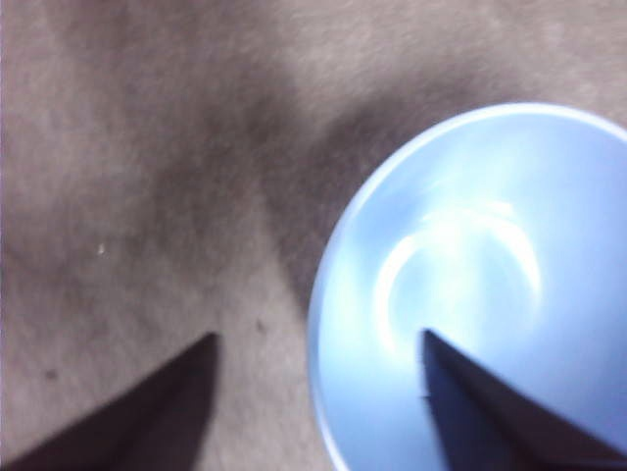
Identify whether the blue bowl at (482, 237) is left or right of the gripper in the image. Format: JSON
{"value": "right"}
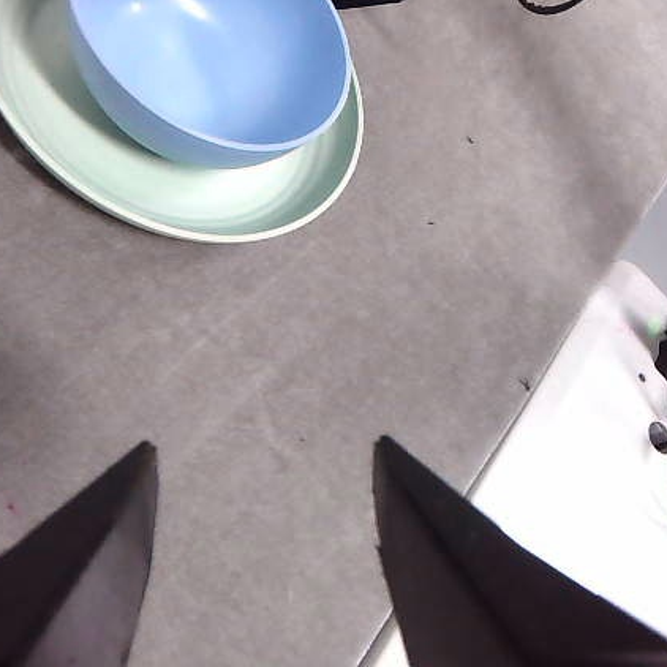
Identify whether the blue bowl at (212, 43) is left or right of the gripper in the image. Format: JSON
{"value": "left"}
